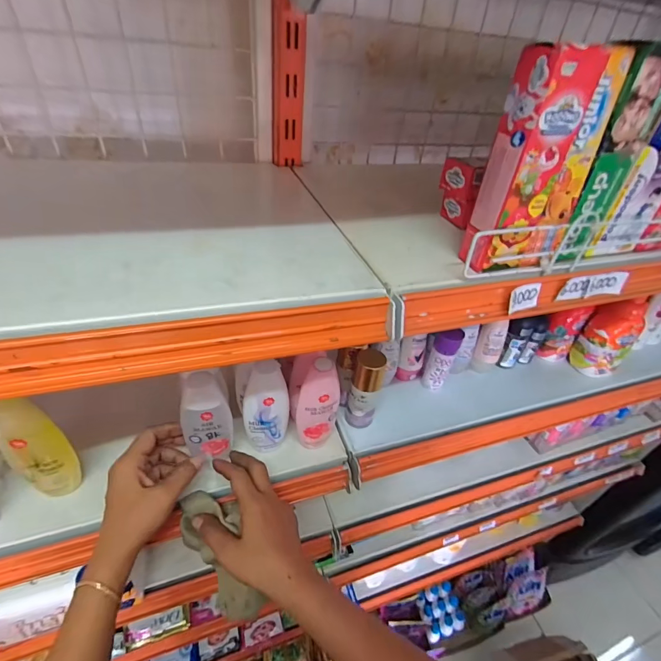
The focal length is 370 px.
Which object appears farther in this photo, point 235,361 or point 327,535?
point 327,535

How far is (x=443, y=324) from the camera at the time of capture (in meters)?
0.324

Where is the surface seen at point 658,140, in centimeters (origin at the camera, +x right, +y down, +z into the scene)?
(27.7, -16.1, 31.0)

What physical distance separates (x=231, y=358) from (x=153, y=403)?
32.1 centimetres

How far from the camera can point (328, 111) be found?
67.5 centimetres

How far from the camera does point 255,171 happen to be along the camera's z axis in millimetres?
564

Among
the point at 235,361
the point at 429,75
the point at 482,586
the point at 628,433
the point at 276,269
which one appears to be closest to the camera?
the point at 235,361

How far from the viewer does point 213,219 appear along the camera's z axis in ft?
2.020

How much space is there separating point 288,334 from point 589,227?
0.291 m

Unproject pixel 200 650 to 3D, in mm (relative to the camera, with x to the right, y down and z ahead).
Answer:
(-294, 725, 832)

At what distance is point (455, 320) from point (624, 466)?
1.047 m

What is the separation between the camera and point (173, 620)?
2.071 feet

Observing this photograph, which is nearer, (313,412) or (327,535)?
(313,412)

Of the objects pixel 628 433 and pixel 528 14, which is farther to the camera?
pixel 628 433

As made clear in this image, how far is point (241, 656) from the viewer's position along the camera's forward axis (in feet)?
2.765

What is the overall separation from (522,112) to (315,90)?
494 millimetres

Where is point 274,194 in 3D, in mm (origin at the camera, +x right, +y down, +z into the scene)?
(-90, -218, 590)

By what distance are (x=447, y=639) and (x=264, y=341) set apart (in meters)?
1.540

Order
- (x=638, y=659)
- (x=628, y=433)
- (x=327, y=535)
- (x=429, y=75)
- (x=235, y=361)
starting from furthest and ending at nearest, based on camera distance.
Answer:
(x=638, y=659) → (x=628, y=433) → (x=429, y=75) → (x=327, y=535) → (x=235, y=361)

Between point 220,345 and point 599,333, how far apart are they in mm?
577

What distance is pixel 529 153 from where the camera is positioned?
265 millimetres

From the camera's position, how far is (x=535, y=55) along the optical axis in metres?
0.239

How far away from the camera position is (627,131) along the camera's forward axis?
0.962 feet
